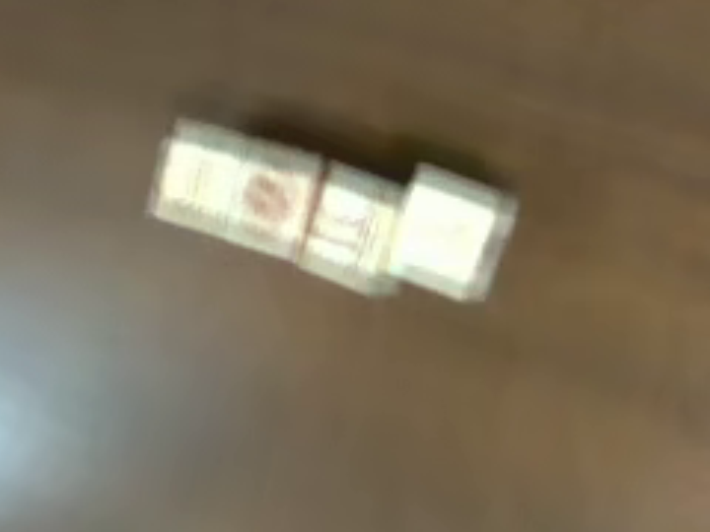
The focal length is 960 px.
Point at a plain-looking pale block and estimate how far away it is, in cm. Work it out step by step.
Pixel: (457, 211)
Endpoints: (431, 286), (469, 181)
Span in the image = √((469 - 431)² + (286 - 181)²) = 112 px
Physical span ≈ 3.7 cm
Distance = focal length × physical span / span in the image = 960 × 3.7 / 112 = 31.7 cm
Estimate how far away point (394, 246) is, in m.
0.325
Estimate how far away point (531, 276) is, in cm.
33.6
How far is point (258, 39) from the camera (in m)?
0.376
